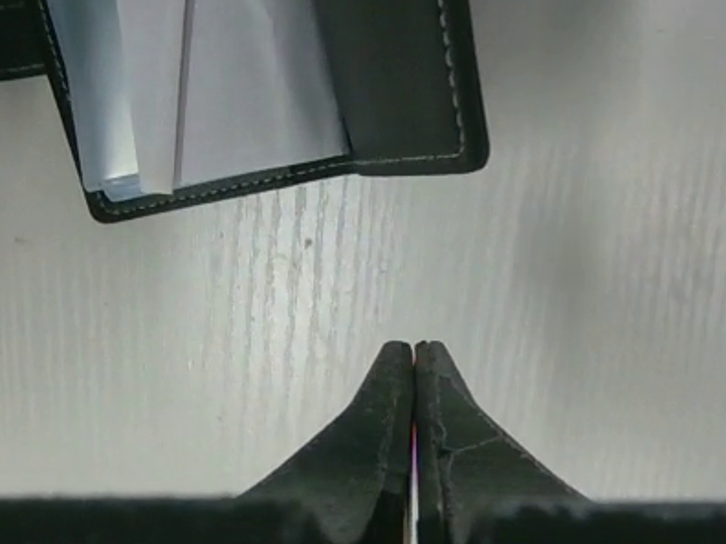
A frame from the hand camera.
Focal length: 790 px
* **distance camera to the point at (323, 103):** 19.7 cm
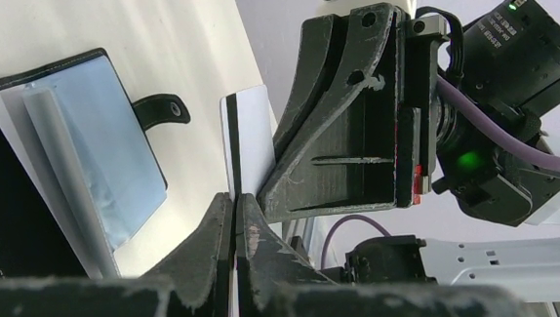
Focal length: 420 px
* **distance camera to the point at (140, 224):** 24.2 cm
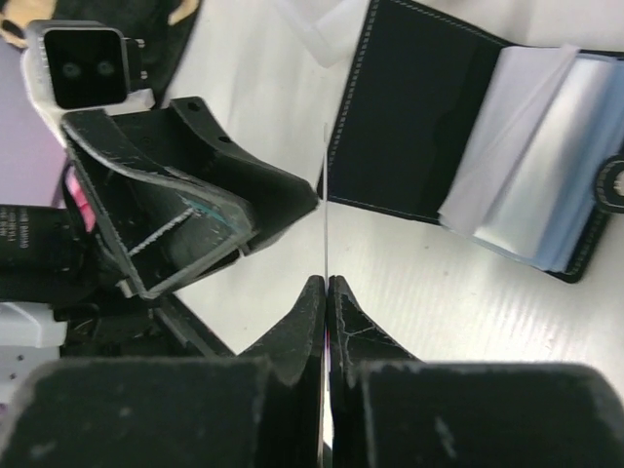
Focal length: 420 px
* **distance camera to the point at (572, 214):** 18.4 cm
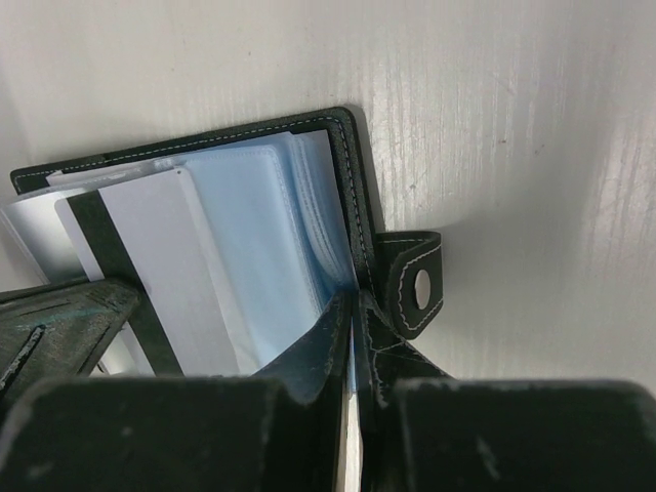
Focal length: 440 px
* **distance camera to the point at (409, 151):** 12.8 cm
